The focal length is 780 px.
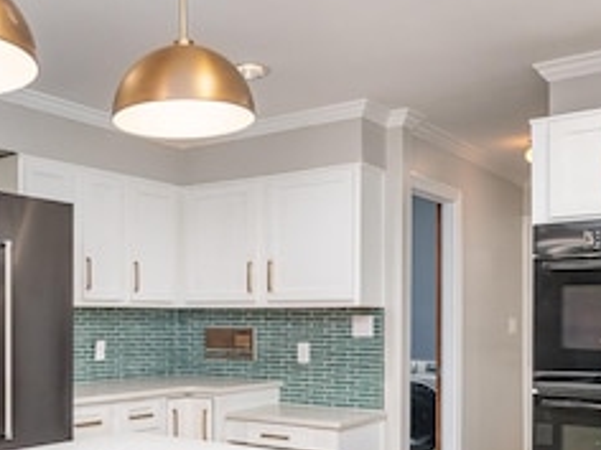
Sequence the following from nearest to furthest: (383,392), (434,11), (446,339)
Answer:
(434,11), (383,392), (446,339)

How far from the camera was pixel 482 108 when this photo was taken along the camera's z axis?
4.35 m

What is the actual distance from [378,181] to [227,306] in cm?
105

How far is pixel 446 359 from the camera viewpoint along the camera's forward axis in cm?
498

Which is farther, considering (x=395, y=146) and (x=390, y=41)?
(x=395, y=146)

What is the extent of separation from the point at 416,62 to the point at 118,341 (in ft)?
7.28

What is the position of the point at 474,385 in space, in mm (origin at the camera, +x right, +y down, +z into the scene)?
(1101, 1053, 5163)

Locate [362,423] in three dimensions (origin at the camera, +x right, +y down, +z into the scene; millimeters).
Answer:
(306, 1013, 3946)

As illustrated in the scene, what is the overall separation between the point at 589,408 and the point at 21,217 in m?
2.32

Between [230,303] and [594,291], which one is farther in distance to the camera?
[230,303]

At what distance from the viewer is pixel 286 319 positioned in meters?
4.58

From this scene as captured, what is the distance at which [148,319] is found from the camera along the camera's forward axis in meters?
4.68

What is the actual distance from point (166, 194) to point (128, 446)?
8.25ft

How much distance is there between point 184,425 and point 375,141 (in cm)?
181

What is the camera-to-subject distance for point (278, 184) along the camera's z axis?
432cm

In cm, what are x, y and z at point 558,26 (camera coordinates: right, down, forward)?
(94, -72, 325)

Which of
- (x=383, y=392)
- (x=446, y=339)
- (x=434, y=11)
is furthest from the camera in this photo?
(x=446, y=339)

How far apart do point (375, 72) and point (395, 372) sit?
5.01ft

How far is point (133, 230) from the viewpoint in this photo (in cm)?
427

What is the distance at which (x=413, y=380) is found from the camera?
21.6 ft

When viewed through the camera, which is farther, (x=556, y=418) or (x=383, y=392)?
(x=383, y=392)

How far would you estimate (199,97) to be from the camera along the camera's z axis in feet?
5.53

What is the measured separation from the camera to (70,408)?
3201 millimetres
